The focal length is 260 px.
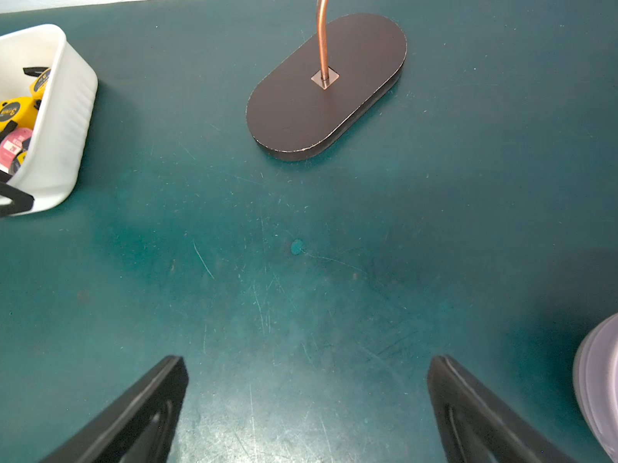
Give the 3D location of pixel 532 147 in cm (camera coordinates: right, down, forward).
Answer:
(24.2, -8.6, 29.0)

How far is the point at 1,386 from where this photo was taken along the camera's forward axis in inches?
10.63

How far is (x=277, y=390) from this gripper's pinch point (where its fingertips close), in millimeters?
174

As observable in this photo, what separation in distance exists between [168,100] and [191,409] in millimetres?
372

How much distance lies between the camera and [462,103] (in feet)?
1.033

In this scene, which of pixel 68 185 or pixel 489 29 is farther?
pixel 489 29

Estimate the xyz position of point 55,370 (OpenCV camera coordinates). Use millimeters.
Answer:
(-270, 138, 269)

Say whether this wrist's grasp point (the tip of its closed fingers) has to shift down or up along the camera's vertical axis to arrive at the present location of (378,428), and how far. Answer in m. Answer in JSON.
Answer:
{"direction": "down", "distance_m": 0.108}

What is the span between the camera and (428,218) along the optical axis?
0.277m

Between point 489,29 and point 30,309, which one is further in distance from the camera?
point 489,29

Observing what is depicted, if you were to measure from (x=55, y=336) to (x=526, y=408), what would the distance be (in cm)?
46.4

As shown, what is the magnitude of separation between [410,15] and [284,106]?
22.7 cm

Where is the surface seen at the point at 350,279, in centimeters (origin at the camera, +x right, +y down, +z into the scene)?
(4.2, 4.5, 26.6)

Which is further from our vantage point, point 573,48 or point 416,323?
point 573,48

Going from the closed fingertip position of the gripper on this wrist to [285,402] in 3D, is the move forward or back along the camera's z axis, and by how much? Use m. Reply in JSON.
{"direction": "forward", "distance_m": 0.144}

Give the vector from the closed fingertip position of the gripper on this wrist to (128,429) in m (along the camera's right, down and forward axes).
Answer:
(-0.048, 0.004, -0.023)

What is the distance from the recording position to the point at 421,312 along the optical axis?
0.251 m

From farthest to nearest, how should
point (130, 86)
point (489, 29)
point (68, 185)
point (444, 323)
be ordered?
1. point (130, 86)
2. point (489, 29)
3. point (68, 185)
4. point (444, 323)

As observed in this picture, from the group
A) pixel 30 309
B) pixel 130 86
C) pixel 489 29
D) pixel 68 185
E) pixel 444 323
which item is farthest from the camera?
pixel 130 86

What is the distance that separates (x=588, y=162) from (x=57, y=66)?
61.4 centimetres

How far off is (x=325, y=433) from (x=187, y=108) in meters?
0.399

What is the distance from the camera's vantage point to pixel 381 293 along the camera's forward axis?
0.852 ft

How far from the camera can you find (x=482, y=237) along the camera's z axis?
26.6 centimetres

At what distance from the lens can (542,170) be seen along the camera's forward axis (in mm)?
281

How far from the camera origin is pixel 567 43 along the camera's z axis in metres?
0.325

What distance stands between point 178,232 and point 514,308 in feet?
1.156

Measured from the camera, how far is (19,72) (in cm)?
37.7
